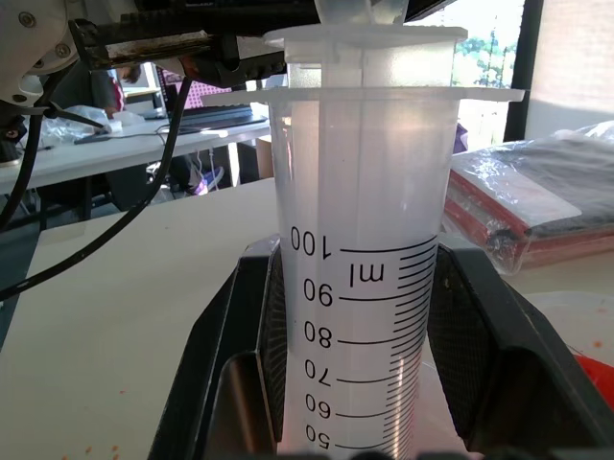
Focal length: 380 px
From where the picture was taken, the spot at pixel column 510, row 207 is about 38.0 centimeters away.
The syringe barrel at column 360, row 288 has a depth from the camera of 7.1 centimeters.
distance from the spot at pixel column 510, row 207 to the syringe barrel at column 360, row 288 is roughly 37.0 centimeters
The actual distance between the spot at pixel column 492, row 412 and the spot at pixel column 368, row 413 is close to 2.9 centimeters.
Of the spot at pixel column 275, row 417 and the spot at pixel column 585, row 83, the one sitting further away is the spot at pixel column 585, row 83.
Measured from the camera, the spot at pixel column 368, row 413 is 8.4 centimeters away.
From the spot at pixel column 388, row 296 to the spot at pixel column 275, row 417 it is 3.0 centimeters.
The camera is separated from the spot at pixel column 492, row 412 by 6.3 centimeters.
